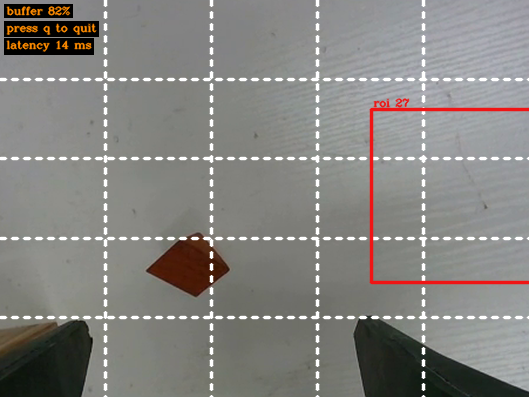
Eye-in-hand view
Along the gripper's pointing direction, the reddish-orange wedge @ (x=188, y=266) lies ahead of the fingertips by 8.9 cm.
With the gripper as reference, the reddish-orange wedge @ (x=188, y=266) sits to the left.
